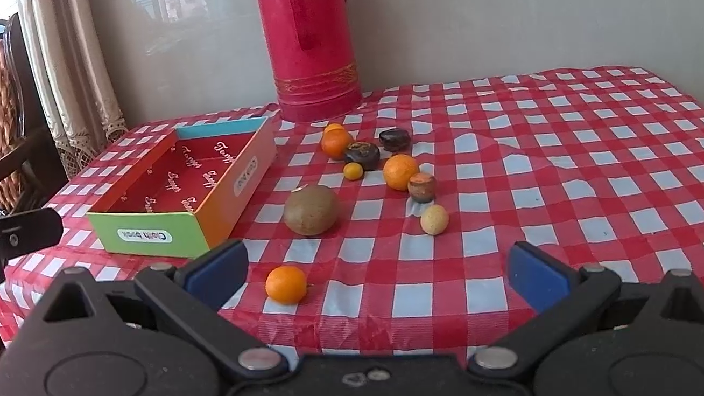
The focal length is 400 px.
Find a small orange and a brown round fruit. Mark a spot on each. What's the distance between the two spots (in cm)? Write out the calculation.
Small orange: at (399, 168), depth ≈ 41.9 cm
Brown round fruit: at (309, 207), depth ≈ 36.8 cm
Difference across the image ≈ 9.3 cm
Depth difference = 41.9 - 36.8 = 5.1 cm
Distance = √(difference across the image² + depth difference²) = √(9.3² + 5.1²) = 10.6 cm
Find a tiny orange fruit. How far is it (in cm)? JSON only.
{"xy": [336, 139], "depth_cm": 50.7}
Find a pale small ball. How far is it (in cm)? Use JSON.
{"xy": [435, 217], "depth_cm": 35.0}
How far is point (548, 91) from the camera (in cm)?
61.5
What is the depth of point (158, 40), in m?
0.773
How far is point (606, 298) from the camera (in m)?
0.072
